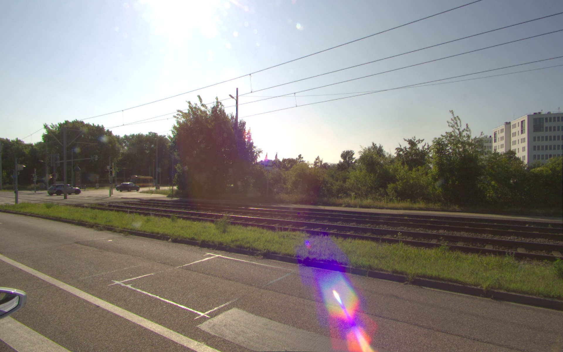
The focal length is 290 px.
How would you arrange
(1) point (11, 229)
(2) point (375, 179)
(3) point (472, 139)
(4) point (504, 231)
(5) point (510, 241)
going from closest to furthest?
1. (5) point (510, 241)
2. (1) point (11, 229)
3. (4) point (504, 231)
4. (3) point (472, 139)
5. (2) point (375, 179)

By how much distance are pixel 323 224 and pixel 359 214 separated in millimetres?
4587

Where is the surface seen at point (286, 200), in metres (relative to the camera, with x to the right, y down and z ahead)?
(0.35, 1.58, 24.75)

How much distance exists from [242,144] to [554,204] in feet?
79.2

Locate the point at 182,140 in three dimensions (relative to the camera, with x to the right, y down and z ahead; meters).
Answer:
(-11.14, -4.40, 32.37)

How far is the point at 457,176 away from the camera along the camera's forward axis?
1809 cm

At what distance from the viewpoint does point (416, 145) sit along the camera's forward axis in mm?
37543

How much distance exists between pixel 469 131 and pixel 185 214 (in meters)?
17.5

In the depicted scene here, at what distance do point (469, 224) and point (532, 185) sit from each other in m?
8.54

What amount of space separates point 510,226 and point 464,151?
24.7 ft

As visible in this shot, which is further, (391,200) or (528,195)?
(391,200)

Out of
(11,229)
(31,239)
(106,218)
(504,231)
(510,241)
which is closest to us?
(31,239)

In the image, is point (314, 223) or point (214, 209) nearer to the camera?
point (314, 223)

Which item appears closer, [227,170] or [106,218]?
[106,218]

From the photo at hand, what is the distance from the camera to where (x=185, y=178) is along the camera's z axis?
116ft

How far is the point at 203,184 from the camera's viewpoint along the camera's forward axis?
3302cm

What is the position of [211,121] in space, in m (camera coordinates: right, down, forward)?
(-7.71, -6.34, 31.47)

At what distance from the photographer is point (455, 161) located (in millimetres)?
18752

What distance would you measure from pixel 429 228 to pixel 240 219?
8028 mm

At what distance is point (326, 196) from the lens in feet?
76.6

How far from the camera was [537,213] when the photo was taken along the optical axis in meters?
15.2

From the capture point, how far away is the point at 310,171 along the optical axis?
26.0m

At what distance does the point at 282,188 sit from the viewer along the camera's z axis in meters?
26.7
